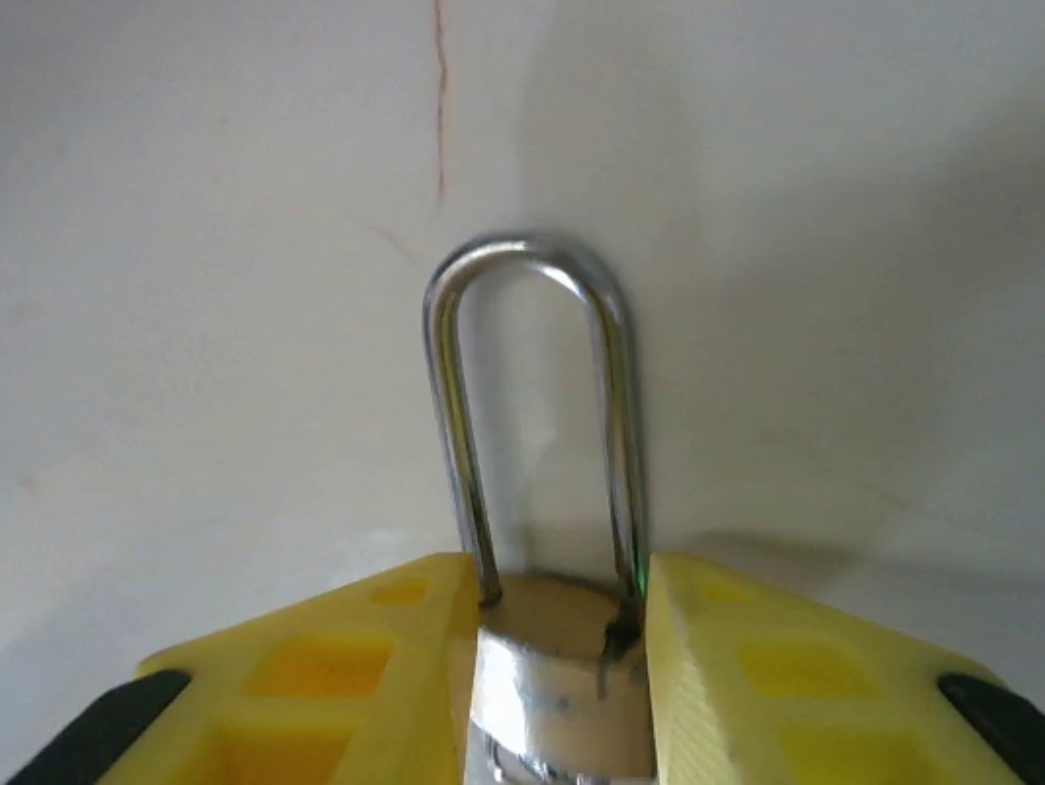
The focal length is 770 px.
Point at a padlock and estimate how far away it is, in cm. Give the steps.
Location: (562, 705)
Endpoints: (458, 516), (642, 502)
Size in the image = sqrt((642 - 458)^2 + (516 - 502)^2) = 185 px
Physical size ≈ 2.6 cm
Depth = focal length * physical size / size in the image = 770 * 2.6 / 185 = 10.8 cm
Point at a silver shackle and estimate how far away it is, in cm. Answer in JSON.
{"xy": [562, 261], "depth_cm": 8.8}
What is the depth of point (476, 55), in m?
0.082
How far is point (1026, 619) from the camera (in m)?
0.090
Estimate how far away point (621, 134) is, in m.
0.080
